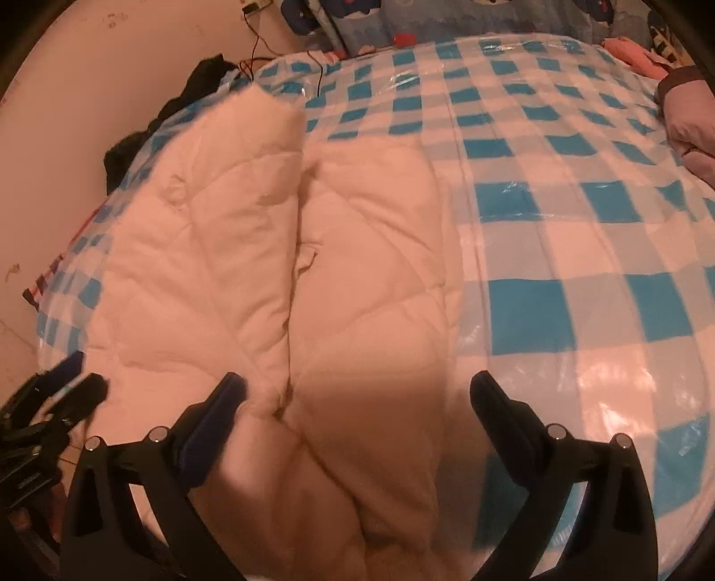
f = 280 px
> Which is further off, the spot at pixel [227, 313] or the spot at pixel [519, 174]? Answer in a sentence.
Looking at the spot at pixel [227, 313] and the spot at pixel [519, 174], the one further back is the spot at pixel [519, 174].
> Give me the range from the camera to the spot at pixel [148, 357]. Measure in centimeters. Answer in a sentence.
Relative to the camera, the spot at pixel [148, 357] sits at a depth of 10.5 centimeters.
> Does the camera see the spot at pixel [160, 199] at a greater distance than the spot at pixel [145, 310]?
Yes
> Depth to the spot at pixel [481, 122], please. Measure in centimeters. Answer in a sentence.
Seen from the camera, the spot at pixel [481, 122] lies at a depth of 30.6 centimeters.
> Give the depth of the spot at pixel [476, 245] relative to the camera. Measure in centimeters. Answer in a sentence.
The spot at pixel [476, 245] is at a depth of 19.4 centimeters.
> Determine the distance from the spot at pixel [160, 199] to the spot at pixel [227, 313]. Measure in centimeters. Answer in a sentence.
A straight line from the spot at pixel [160, 199] to the spot at pixel [227, 313] would be 10.1 centimeters long.
